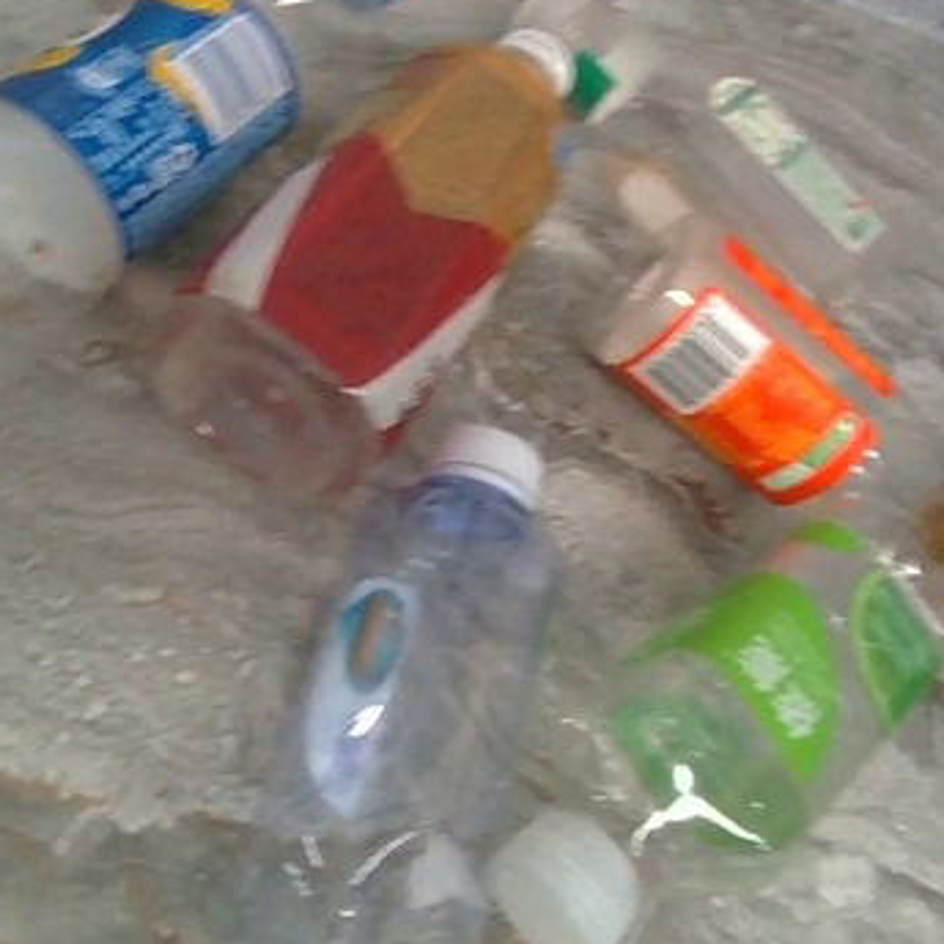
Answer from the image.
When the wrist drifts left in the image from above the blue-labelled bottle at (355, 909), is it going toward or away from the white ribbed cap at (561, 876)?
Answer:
away from
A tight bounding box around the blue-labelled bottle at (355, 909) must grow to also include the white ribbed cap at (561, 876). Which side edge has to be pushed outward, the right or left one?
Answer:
right
